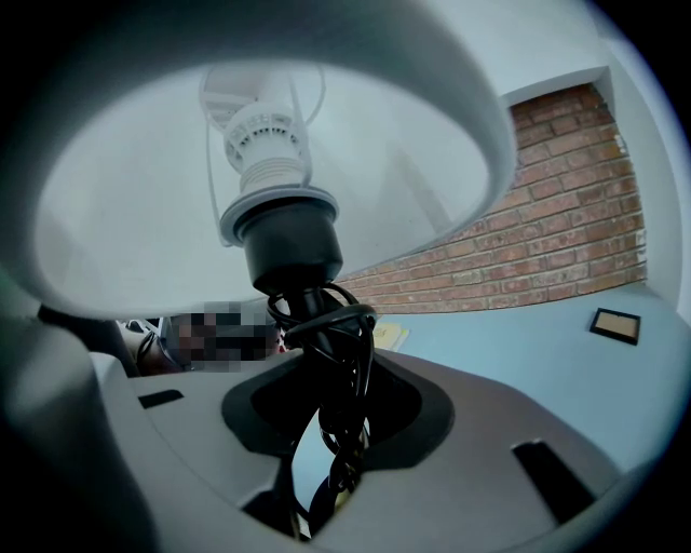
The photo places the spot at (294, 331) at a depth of 3.3 inches.
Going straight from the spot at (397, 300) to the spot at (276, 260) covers 32.6 inches.
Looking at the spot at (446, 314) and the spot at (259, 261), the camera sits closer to the spot at (259, 261).
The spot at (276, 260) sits 3.2 inches from the camera.
